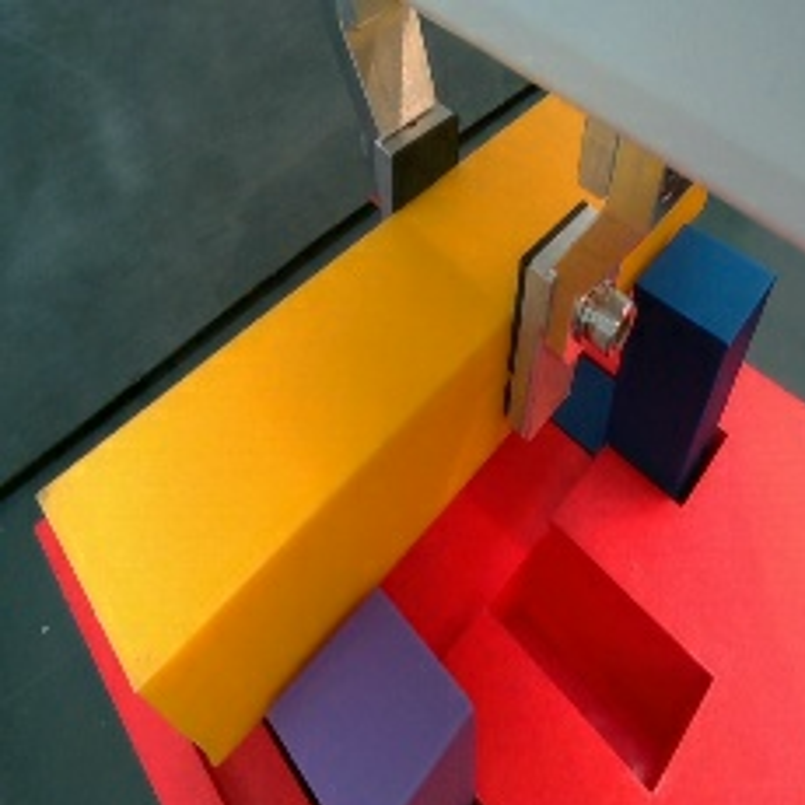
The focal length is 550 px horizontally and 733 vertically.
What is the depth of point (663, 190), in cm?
9.1
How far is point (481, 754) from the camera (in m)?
0.156
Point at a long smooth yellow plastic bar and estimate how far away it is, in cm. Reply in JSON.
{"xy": [218, 537], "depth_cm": 9.2}
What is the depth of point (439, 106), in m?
0.134
